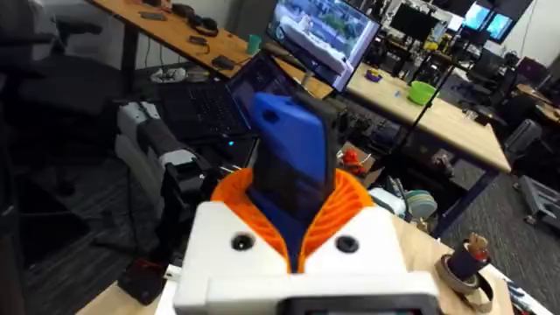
What is the direct line distance between pixel (84,52) and pixel (66,27) in meters? Answer in JSON.
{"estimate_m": 0.44}
Out of pixel (521,151) and pixel (537,87), which is closer in? Answer in JSON.
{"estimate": "pixel (521,151)"}
depth of pixel (84,52)
I need it in meters. Answer in JSON.
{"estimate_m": 2.14}
need distance pixel (521,151) to pixel (400,70)
I need it in meters. Answer in JSON.
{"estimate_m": 2.00}
Who's farther from the camera here, pixel (351,44) or pixel (409,37)? Answer in JSON.
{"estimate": "pixel (409,37)"}
Pixel (400,70) is less than 2 m from camera, true? Answer in JSON.
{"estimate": false}
I'd like the distance from the camera to pixel (66,27). I need it in meters. Answer in JSON.
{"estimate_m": 1.73}
